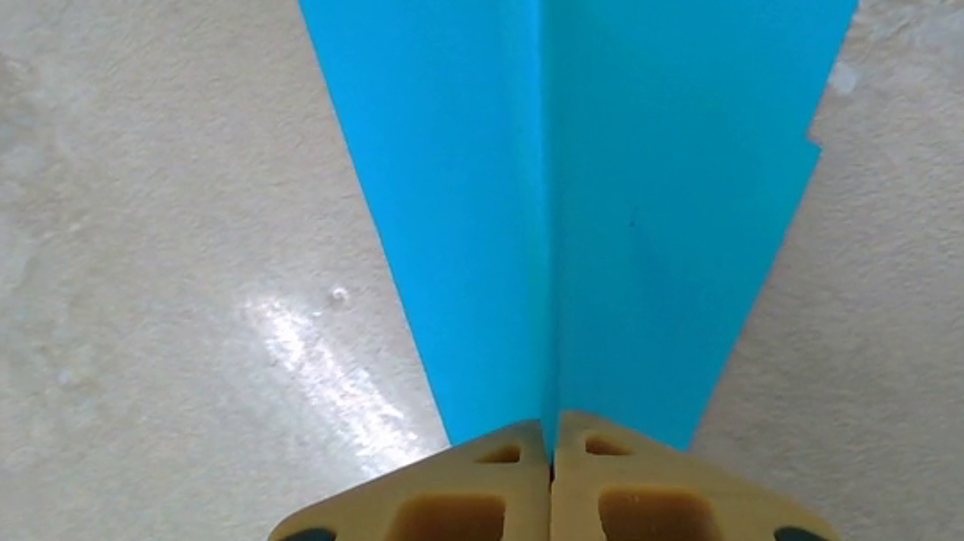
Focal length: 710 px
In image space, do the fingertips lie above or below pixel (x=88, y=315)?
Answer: below
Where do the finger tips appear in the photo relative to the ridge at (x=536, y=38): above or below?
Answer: below
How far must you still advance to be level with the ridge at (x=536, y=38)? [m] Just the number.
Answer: 0.050
